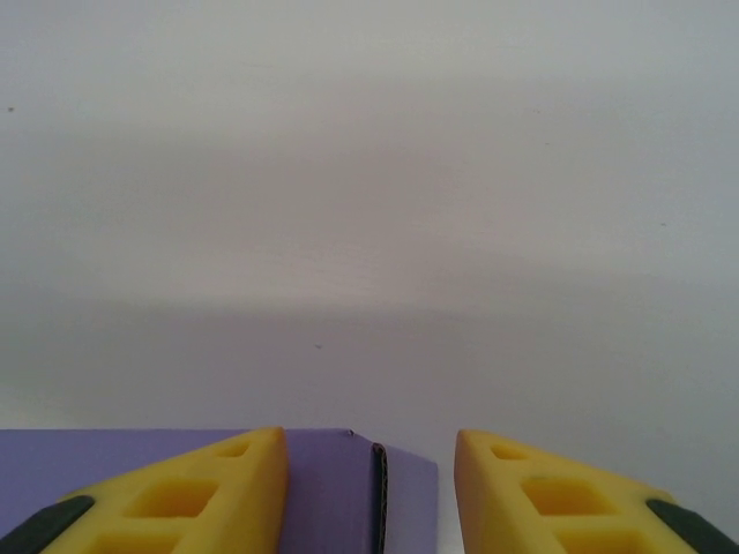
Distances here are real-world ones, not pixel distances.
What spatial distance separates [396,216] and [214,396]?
0.124m

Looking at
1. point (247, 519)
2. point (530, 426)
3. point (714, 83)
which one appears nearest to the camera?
point (247, 519)

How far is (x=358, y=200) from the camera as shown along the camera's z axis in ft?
0.774

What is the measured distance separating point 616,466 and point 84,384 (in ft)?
0.817

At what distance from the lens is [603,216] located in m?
0.202

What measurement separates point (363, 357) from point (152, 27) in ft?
1.016

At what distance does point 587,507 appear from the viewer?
0.229 ft

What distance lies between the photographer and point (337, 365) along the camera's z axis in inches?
8.07

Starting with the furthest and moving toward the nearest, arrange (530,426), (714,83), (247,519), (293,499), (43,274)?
(43,274)
(714,83)
(530,426)
(293,499)
(247,519)

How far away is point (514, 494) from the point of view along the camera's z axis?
0.216 ft

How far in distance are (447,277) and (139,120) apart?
23.8 cm

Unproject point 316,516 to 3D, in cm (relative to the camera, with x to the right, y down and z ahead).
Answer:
(-1.1, 4.7, 8.8)

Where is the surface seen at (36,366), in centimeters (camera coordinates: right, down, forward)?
(-18.4, 4.9, 24.4)

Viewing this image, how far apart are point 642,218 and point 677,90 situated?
0.073 meters

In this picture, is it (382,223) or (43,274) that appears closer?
(382,223)

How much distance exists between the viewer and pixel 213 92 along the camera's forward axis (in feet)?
0.966

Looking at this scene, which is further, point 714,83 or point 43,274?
point 43,274

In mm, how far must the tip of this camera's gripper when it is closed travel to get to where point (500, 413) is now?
104

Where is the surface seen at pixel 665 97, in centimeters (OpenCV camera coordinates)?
(14.3, -8.7, 21.6)

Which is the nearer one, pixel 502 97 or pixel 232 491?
pixel 232 491

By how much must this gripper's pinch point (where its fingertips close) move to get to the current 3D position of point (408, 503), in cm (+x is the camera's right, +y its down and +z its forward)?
(1.4, 5.4, 8.4)

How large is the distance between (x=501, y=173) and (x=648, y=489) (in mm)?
177

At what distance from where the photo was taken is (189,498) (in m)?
0.071

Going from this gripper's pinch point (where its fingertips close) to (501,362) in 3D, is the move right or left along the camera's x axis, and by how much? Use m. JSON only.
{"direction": "right", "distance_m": 0.054}

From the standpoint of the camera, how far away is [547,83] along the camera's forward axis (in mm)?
235

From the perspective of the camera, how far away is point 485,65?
25.0 cm

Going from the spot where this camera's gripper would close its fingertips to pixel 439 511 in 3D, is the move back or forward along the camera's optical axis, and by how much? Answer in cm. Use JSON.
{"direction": "forward", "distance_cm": 7.9}
